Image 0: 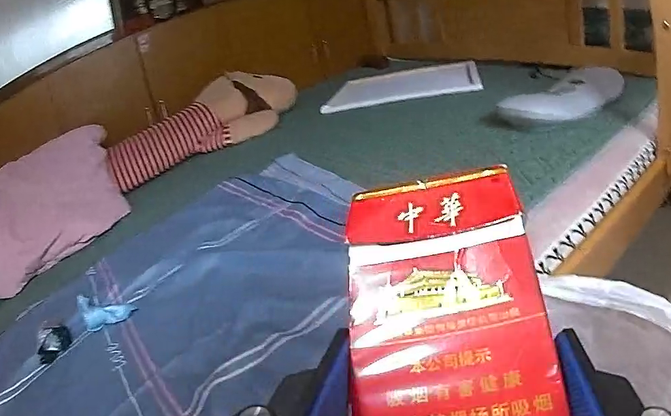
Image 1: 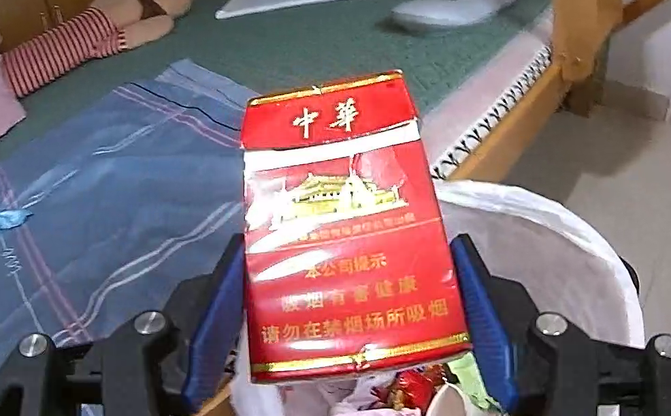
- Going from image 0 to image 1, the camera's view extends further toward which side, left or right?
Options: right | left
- right
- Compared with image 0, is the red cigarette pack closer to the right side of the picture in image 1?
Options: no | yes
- no
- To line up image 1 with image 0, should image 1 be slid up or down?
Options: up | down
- down
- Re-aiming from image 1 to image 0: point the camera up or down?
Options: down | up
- up
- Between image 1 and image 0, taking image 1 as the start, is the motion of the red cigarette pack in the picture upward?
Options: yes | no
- no
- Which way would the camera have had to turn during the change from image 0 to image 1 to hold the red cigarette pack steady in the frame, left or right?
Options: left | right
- left
